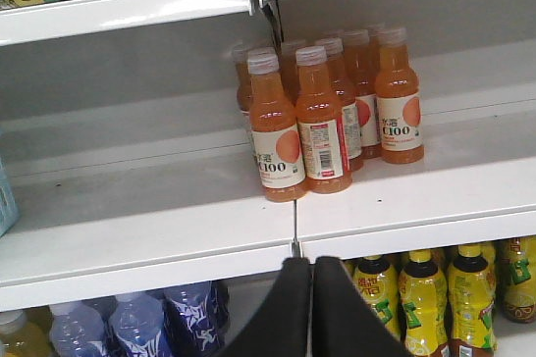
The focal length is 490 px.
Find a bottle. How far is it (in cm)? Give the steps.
Position in the image: (318, 107)
Edge pixels: (310, 47), (330, 192)
Apparent size = sqrt((330 - 310)^2 + (192 - 47)^2) = 146 px
Physical size: about 19.6 cm
Distance from the camera = focal length * physical size / apparent size = 490 * 19.6 / 146 = 65.8 cm
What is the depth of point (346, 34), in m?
0.73
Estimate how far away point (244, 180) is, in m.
0.76
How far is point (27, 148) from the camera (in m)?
0.88
